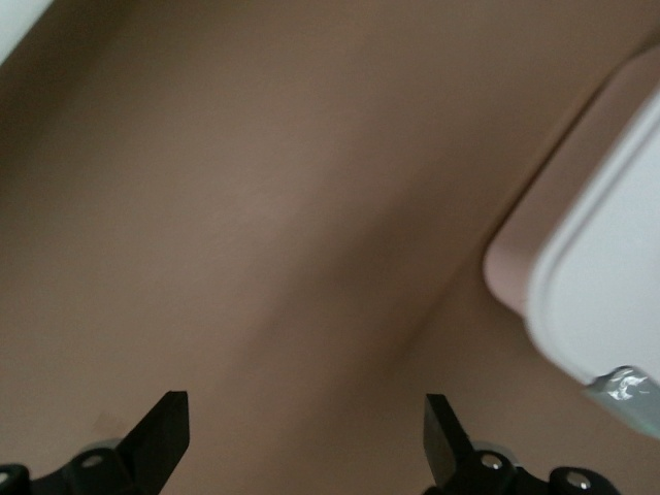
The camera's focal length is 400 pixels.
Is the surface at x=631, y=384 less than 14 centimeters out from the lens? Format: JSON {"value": false}
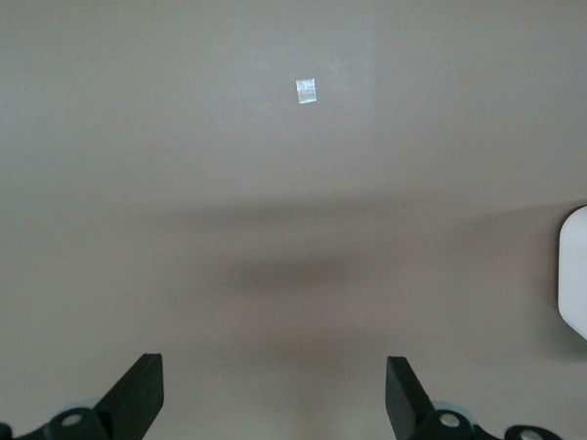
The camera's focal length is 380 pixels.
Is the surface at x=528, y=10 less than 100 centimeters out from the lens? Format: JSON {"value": true}
